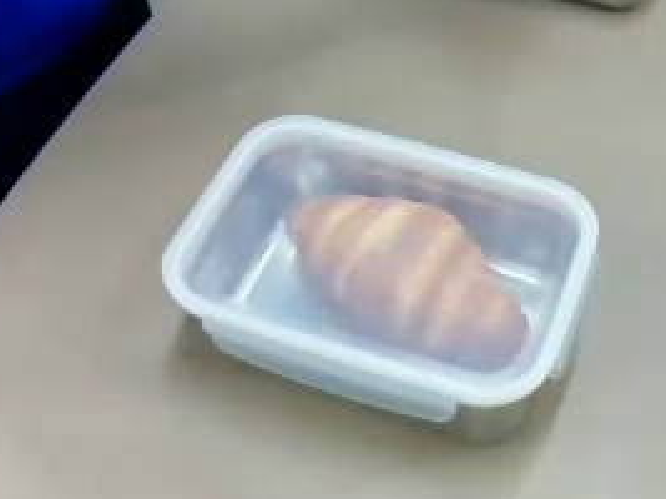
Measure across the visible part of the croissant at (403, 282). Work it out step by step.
Actual size: about 7.1 cm
Opposite edges: (362, 325), (462, 224)
Size in pixels = sqrt((462 - 362)^2 + (325 - 224)^2) = 142 px
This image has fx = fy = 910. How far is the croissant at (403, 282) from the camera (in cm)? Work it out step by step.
Depth = focal length * actual size / size in pixels = 910 * 7.1 / 142 = 45.5 cm
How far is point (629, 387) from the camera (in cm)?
45.2
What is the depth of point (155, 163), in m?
0.532
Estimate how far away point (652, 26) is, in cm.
61.2
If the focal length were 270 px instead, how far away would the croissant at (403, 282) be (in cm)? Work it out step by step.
Depth = focal length * actual size / size in pixels = 270 * 7.1 / 142 = 13.5 cm
